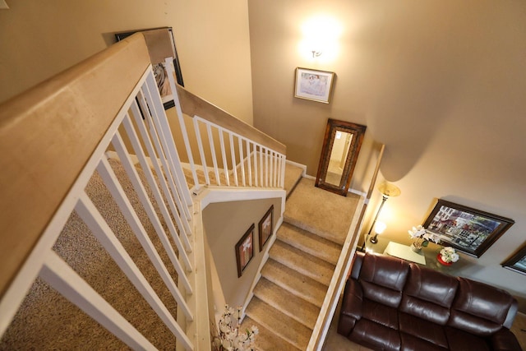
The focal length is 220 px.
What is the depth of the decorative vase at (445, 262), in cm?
346.4
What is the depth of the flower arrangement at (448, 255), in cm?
333.6
